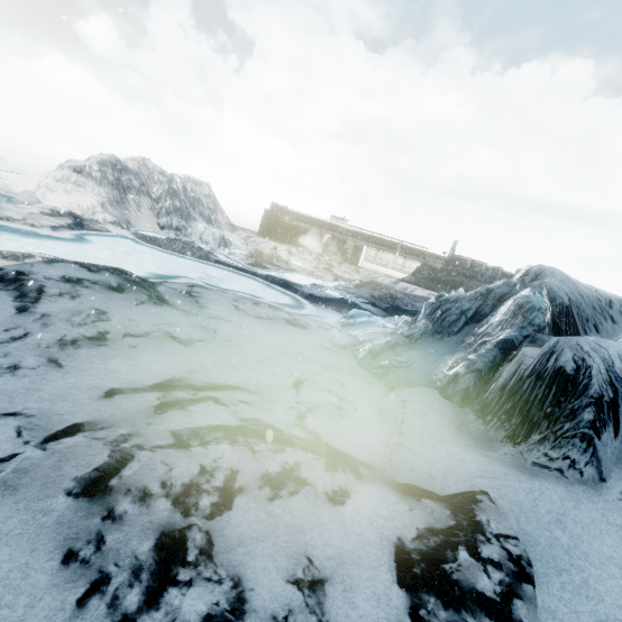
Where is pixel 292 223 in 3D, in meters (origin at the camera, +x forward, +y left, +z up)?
(45.93, 2.36, 11.33)

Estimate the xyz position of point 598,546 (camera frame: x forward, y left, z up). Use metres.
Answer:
(5.11, -4.01, -3.25)

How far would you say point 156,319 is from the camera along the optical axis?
10.8 meters

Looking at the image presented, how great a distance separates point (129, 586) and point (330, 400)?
577 centimetres

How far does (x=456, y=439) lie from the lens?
27.1ft

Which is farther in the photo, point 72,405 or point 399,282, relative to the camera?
point 399,282

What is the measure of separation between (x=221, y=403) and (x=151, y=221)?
2975 centimetres

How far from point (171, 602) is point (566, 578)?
4776mm

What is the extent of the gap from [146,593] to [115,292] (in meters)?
9.82

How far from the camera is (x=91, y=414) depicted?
5937 millimetres

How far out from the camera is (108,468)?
478 centimetres

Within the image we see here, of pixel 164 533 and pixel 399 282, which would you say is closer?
pixel 164 533

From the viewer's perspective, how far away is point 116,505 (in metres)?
4.32

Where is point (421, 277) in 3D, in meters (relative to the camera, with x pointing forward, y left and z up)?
(43.59, -13.57, 4.14)

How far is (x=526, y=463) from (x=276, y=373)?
5867 mm

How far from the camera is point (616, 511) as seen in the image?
5.61m

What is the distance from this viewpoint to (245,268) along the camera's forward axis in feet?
80.7

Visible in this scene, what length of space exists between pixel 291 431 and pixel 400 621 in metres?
3.28

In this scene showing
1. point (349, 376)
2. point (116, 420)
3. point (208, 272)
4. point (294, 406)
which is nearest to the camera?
point (116, 420)

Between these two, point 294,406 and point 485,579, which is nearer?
point 485,579

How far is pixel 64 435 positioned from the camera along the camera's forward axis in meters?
5.27

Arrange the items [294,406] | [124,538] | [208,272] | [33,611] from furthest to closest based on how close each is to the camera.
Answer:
[208,272] → [294,406] → [124,538] → [33,611]

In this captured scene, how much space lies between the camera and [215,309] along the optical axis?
1394 cm
